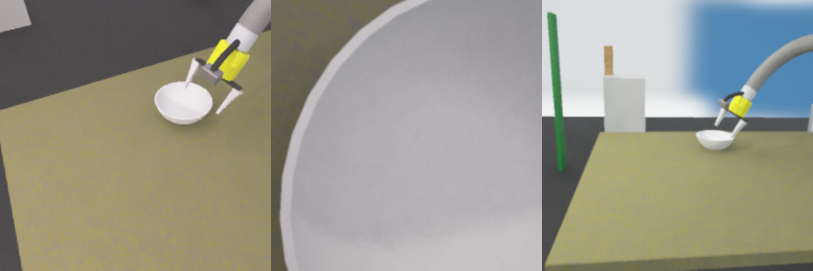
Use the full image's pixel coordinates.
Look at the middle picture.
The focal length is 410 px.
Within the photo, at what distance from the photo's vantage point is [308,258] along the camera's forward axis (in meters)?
0.13

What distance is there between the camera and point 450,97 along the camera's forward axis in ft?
0.59

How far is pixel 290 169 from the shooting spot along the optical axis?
0.12m

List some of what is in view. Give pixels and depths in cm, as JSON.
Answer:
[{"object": "bowl", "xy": [469, 167], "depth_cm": 18.6}]

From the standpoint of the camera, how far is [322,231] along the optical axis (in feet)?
0.47
